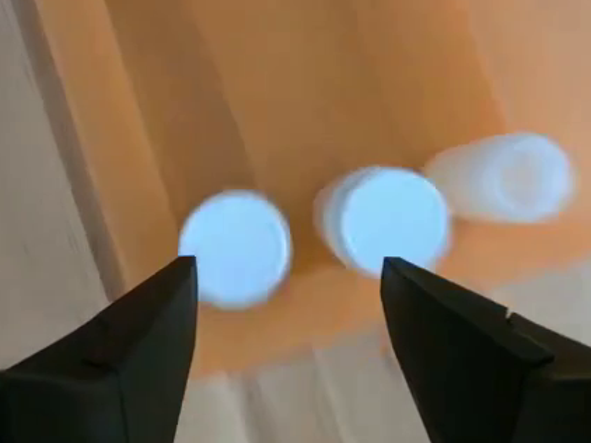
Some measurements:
1. From the wrist camera view, how far is the white bottle @ (502, 175) from the fingertips?
3.5 inches
2. Tell me the gap between the fingertips and the white cap @ (234, 234).
1.5 inches
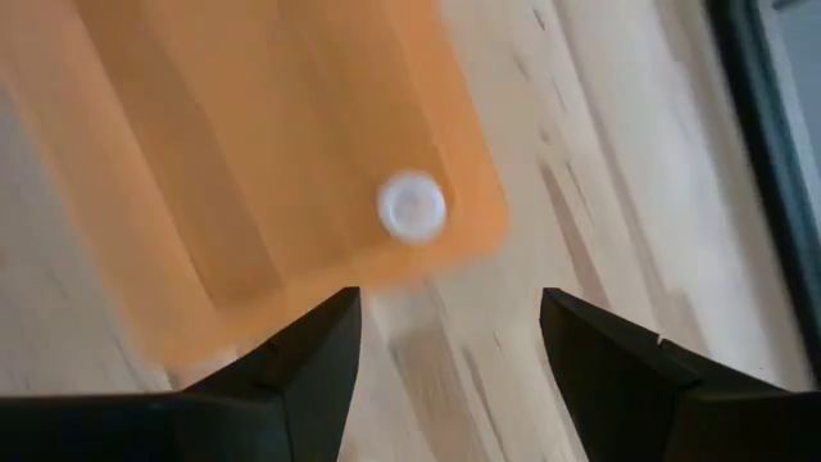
3. From the wrist camera view, how far is the round white cap @ (412, 199) from the fingertips?
3.8 inches
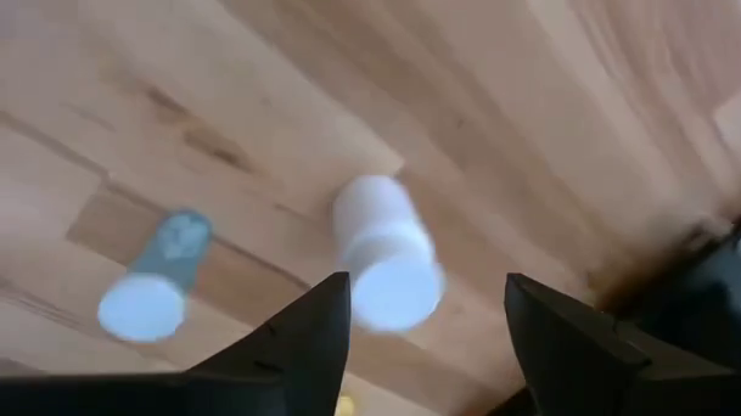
4. From the wrist camera view, how far is the round white cap @ (141, 309) from the fingertips?
4.2 inches
